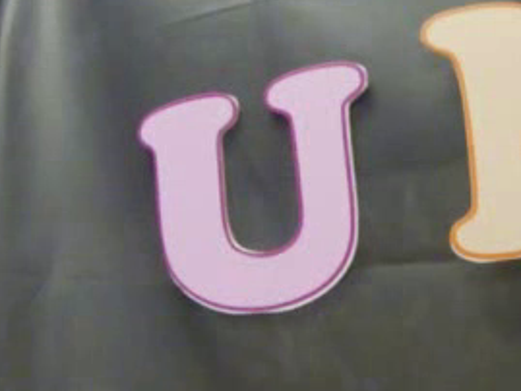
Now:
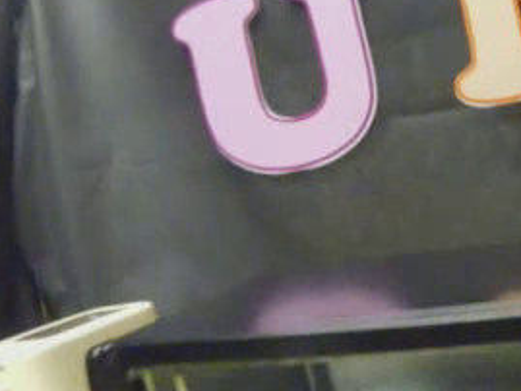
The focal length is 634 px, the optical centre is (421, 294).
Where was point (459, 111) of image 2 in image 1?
[451, 264]
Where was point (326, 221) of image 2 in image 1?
[285, 375]
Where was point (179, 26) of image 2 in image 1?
[147, 127]
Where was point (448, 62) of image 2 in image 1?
[444, 206]
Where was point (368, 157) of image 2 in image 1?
[340, 307]
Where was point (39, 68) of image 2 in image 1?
out of view
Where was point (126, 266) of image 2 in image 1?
out of view
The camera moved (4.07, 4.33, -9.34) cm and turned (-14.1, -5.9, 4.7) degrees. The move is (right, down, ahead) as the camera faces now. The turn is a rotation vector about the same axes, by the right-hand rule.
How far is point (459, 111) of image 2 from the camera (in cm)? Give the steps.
In image 1: (451, 264)
Lens distortion: too large to triangulate
Depth ≈ 70.8 cm
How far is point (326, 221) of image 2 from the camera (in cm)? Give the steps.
In image 1: (285, 375)
Lens distortion: too large to triangulate
Depth ≈ 79.9 cm
